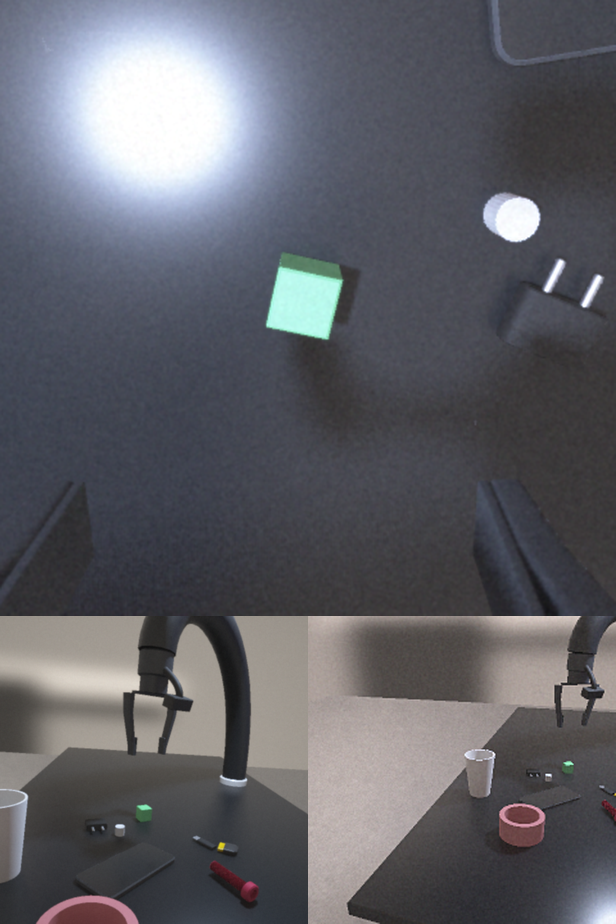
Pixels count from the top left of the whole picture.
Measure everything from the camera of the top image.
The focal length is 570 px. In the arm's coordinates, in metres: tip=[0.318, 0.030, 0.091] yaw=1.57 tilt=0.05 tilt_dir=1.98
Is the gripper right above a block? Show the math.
Block: at (305, 296)
Where the gripper would land: (294, 323)
Error right in the picture ~ 0.005 m
Error up in the picture ~ 0.011 m
Picture right, in the arm's axes = (cos(yaw), sin(yaw)) = (cos(1.57), sin(1.57)) = (0.001, 1.000)
Picture up, in the arm's axes = (-sin(yaw), cos(yaw)) = (-1.000, 0.001)
Move = error right * picture right + error up * picture up = 0.005 * (0.001, 1.000) + 0.011 * (-1.000, 0.001) = (-0.011, 0.005) m
Goal = tip + move = (0.318, 0.030) + (-0.011, 0.005) = (0.307, 0.035) m
Distance to move = sqrt((-0.011)**2 + 0.005**2) = 0.012 m
Lined up (within 0.02 m)? 0.012 < 0.02, so yes
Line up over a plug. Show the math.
Plug: at (553, 320)
Where the gripper would land: (294, 323)
Error right in the picture ~ 0.111 m
Error up in the picture ~ -0.006 m
Picture right, in the arm's axes = (cos(yaw), sin(yaw)) = (cos(1.57), sin(1.57)) = (0.001, 1.000)
Picture up, in the arm's axes = (-sin(yaw), cos(yaw)) = (-1.000, 0.001)
Move = error right * picture right + error up * picture up = 0.111 * (0.001, 1.000) + (-0.006) * (-1.000, 0.001) = (0.006, 0.111) m
Goal = tip + move = (0.318, 0.030) + (0.006, 0.111) = (0.324, 0.141) m
Distance to move = sqrt(0.006**2 + 0.111**2) = 0.111 m
Lined up to begin with (within 0.02 m)? 0.111 >= 0.02, so no
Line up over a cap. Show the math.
Cap: at (512, 216)
Where the gripper would land: (294, 323)
Error right in the picture ~ 0.089 m
Error up in the picture ~ 0.040 m
Picture right, in the arm's axes = (cos(yaw), sin(yaw)) = (cos(1.57), sin(1.57)) = (0.001, 1.000)
Picture up, in the arm's axes = (-sin(yaw), cos(yaw)) = (-1.000, 0.001)
Move = error right * picture right + error up * picture up = 0.089 * (0.001, 1.000) + 0.040 * (-1.000, 0.001) = (-0.040, 0.089) m
Goal = tip + move = (0.318, 0.030) + (-0.040, 0.089) = (0.278, 0.119) m
Distance to move = sqrt((-0.040)**2 + 0.089**2) = 0.098 m
Lined up to begin with (within 0.02 m)? 0.098 >= 0.02, so no
